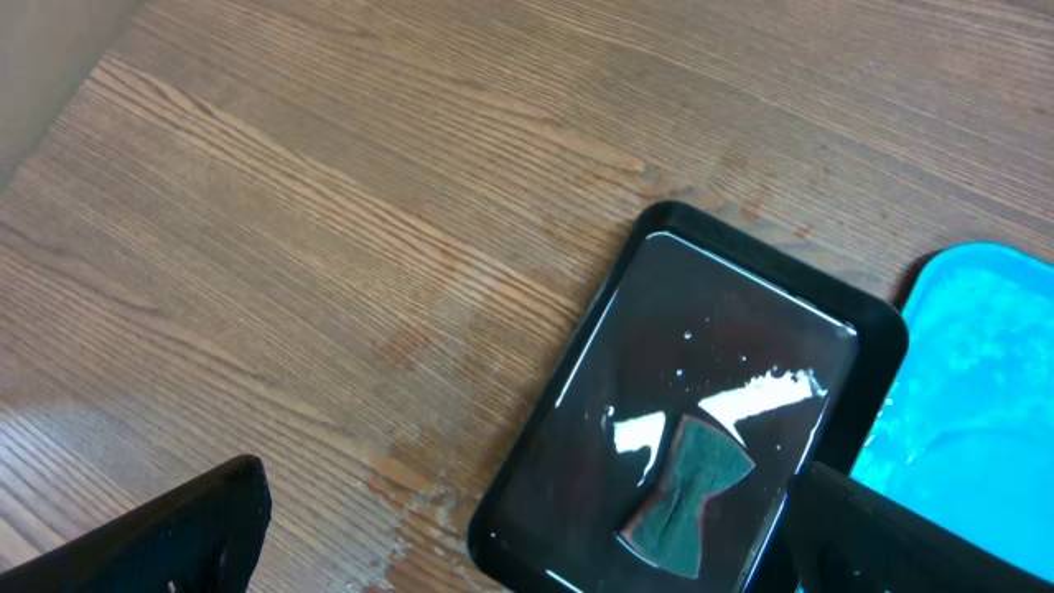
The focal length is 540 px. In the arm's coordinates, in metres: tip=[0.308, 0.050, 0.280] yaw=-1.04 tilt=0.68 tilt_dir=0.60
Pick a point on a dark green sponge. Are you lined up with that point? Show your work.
Dark green sponge: pixel (708, 462)
Where the gripper would land if lowered straight down: (547, 434)
Gap right in the image ≈ 0.110 m
Gap up in the image ≈ -0.017 m
Image right, in the arm's axes = (cos(yaw), sin(yaw)) = (cos(-1.04), sin(-1.04)) = (0.506, -0.862)
Image up, in the arm's axes = (-sin(yaw), cos(yaw)) = (0.862, 0.506)
Move = gap right × image right + gap up × image up = 0.110 × (0.506, -0.862) + (-0.017) × (0.862, 0.506) = (0.041, -0.103) m
New position = tip + move = (0.308, 0.050) + (0.041, -0.103) = (0.349, -0.053) m
Distance to move = √(0.041² + (-0.103)²) = 0.111 m
Lined up (within 0.02 m)? 0.111 ≥ 0.02, so no
